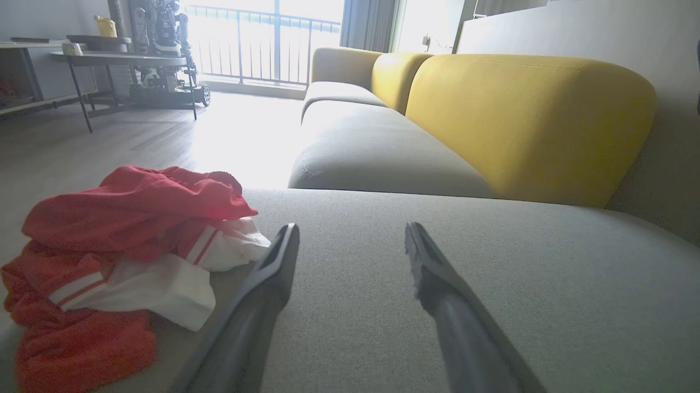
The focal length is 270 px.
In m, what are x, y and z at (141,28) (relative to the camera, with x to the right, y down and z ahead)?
(-1.667, -1.297, 2.097)

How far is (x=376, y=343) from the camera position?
0.768 ft

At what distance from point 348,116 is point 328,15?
260.5 cm

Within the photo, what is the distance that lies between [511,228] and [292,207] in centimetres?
35.1

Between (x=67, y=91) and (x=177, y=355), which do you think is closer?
(x=177, y=355)

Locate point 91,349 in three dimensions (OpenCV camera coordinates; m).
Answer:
(-0.191, 0.122, 0.189)

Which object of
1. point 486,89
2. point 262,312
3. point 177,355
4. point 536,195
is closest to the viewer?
point 262,312

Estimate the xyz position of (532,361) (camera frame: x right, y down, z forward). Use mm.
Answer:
(167, 158, 232)

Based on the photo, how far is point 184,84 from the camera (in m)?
2.344

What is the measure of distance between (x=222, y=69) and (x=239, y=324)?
376.5 cm

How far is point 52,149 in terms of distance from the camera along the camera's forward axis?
1319 mm

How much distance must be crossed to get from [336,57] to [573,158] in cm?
220.5

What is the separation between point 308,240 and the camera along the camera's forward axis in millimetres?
348

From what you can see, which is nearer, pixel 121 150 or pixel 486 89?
pixel 486 89

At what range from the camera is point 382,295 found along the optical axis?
11.03 inches

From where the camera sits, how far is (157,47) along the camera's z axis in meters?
2.087

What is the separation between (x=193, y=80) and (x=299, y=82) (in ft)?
4.340

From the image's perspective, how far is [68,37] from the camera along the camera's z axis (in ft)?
5.898

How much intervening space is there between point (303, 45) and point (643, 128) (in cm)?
328.7

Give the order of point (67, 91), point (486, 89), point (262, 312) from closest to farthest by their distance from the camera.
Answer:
point (262, 312), point (486, 89), point (67, 91)

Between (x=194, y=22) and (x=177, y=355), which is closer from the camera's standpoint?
(x=177, y=355)

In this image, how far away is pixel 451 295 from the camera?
0.073 metres

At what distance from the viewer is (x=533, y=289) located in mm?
308
